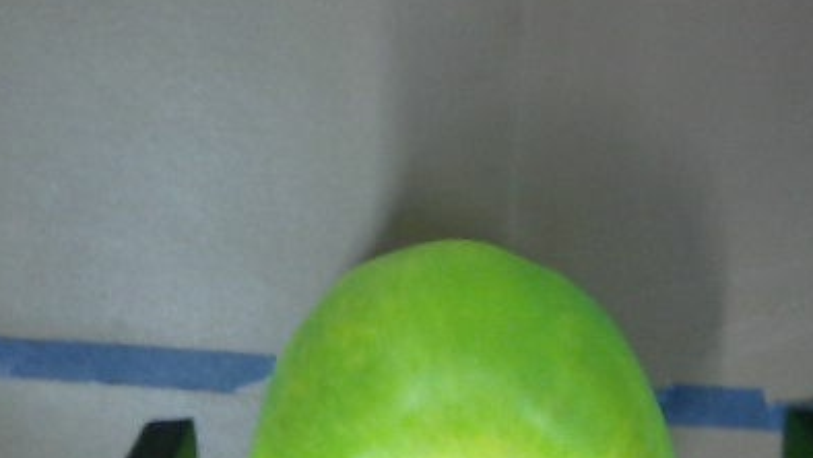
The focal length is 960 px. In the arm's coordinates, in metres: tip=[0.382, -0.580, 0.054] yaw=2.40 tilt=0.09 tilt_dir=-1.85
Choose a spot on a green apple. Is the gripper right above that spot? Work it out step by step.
Green apple: pixel (463, 417)
Spot straight below the gripper: (483, 434)
Offset right in the picture: about -0.004 m
Offset up in the picture: about 0.006 m
Picture right, in the arm's axes = (cos(yaw), sin(yaw)) = (cos(2.40), sin(2.40)) = (-0.737, 0.675)
Picture up, in the arm's axes = (-sin(yaw), cos(yaw)) = (-0.675, -0.737)
Move = offset right * picture right + offset up * picture up = -0.004 * (-0.737, 0.675) + 0.006 * (-0.675, -0.737) = (-0.001, -0.007) m
Target = tip + move = (0.382, -0.580) + (-0.001, -0.007) = (0.381, -0.587) m
Distance to move = sqrt((-0.001)^2 + (-0.007)^2) = 0.007 m
Lined up (within 0.02 m)? 0.007 < 0.02, so yes
